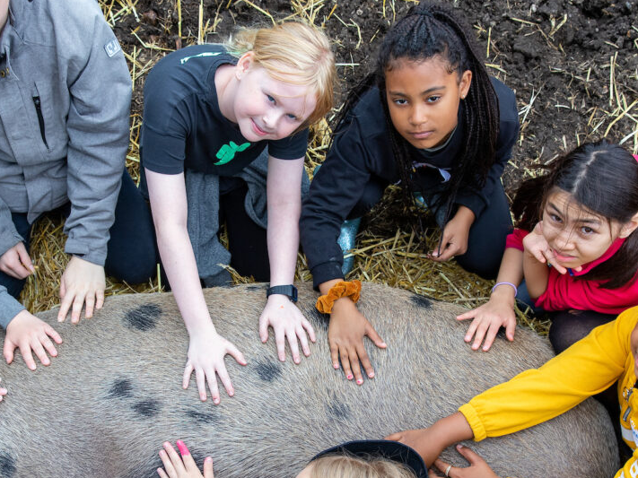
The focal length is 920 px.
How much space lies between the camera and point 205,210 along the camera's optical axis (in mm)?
3955

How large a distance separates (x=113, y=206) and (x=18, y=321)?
616 millimetres

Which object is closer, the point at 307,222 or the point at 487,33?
the point at 307,222

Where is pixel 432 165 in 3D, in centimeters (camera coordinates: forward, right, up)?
(371, 45, 29)

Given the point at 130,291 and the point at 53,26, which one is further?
the point at 130,291

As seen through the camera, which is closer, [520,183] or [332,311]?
[332,311]

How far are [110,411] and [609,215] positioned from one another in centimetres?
187

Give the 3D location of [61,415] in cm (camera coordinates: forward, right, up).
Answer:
(331, -95, -65)

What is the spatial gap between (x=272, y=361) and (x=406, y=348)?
1.72 ft

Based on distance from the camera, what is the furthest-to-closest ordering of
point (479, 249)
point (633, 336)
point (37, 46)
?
point (479, 249) → point (37, 46) → point (633, 336)

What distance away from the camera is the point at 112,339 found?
11.5 ft

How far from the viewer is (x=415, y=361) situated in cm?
350

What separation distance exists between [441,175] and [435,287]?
0.67 m

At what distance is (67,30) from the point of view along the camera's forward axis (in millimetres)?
3409

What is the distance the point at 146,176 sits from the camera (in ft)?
11.4

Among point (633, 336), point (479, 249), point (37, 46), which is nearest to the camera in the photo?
point (633, 336)

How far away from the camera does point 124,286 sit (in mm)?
4210

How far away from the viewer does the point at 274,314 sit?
350cm

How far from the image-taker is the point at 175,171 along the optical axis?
3.41 meters

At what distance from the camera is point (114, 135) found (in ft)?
12.0

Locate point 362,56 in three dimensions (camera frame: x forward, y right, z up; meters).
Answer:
(4.50, 0.21, 0.87)

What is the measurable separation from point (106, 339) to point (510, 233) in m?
1.73

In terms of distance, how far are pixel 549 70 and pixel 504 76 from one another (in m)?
0.21
